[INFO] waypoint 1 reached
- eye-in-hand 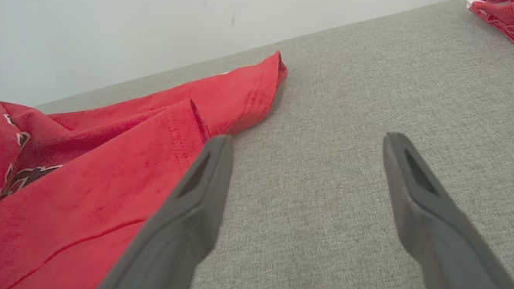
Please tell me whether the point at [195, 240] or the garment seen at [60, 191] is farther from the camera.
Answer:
The more distant is the garment seen at [60, 191].
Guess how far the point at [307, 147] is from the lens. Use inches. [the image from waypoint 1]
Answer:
The depth is 10 inches.
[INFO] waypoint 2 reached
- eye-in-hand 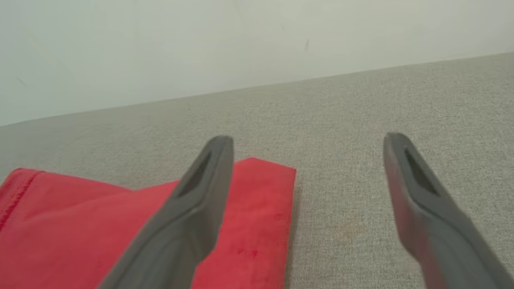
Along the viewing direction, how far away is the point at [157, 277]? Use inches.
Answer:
About 3 inches from the camera.
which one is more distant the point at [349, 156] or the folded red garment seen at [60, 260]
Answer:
The point at [349, 156], I'd say.
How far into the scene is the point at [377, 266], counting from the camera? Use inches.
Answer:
Around 8 inches.
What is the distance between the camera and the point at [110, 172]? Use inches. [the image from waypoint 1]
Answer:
Its depth is about 10 inches.
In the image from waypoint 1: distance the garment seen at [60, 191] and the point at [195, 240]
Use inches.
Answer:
Roughly 7 inches.
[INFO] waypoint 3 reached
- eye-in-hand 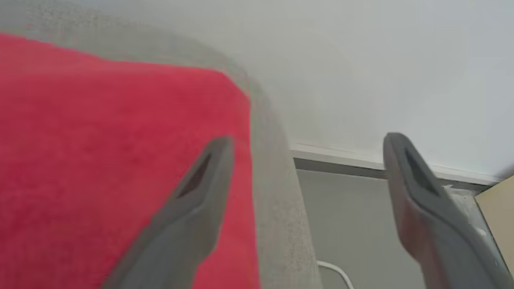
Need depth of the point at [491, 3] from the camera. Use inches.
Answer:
15 inches, roughly.
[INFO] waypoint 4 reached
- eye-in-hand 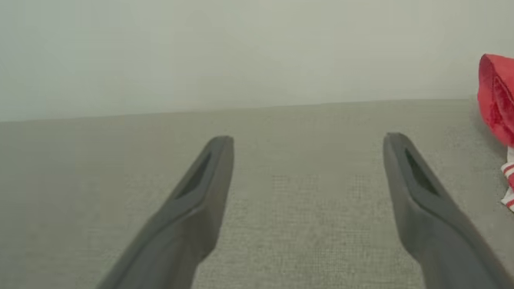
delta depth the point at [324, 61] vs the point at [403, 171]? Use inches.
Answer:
About 19 inches.
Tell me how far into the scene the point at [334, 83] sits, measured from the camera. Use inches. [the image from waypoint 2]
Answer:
Somewhere near 17 inches.
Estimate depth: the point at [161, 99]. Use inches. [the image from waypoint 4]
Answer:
The camera is 27 inches from the point at [161, 99].
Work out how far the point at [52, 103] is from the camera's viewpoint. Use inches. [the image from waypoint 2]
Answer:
It's roughly 33 inches from the lens.
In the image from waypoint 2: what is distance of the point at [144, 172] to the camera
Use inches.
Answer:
Roughly 13 inches.
